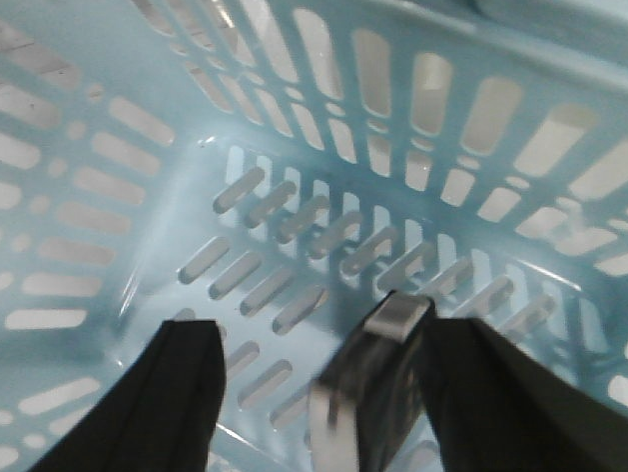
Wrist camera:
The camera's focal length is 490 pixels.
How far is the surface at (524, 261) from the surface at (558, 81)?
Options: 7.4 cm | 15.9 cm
15.9 cm
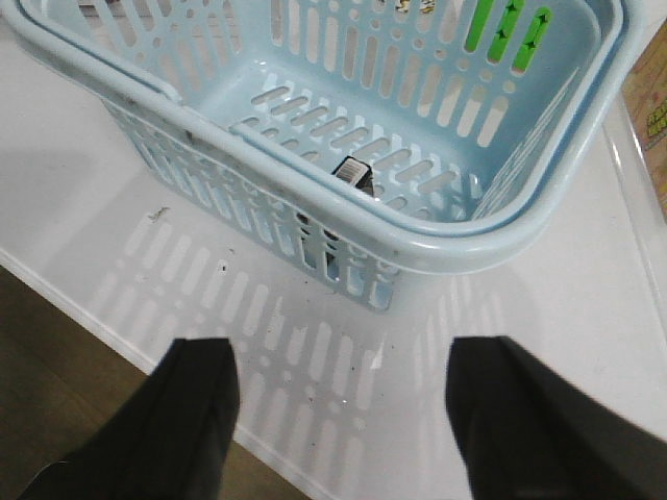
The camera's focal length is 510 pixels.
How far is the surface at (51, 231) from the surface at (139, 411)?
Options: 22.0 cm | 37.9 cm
37.9 cm
